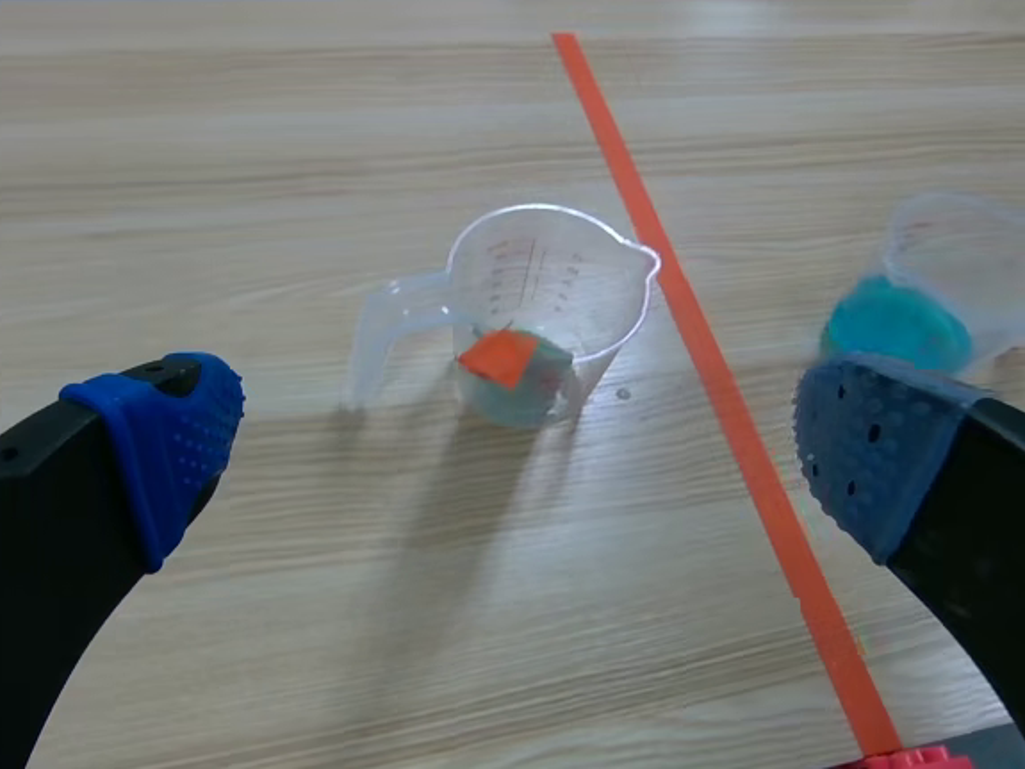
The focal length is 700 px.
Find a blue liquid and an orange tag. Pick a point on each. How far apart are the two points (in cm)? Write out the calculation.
Blue liquid: pixel (883, 318), depth ≈ 38.1 cm
Orange tag: pixel (500, 357), depth ≈ 30.3 cm
Difference in the image plane ≈ 21.5 cm
Depth difference = 38.1 - 30.3 = 7.8 cm
Distance = √(difference in the image plane² + depth difference²) = √(21.5² + 7.8²) = 22.9 cm
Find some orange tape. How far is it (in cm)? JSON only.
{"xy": [863, 707], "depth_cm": 31.3}
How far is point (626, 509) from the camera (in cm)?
35.5
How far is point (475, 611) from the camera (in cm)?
32.0
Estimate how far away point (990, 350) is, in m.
0.361
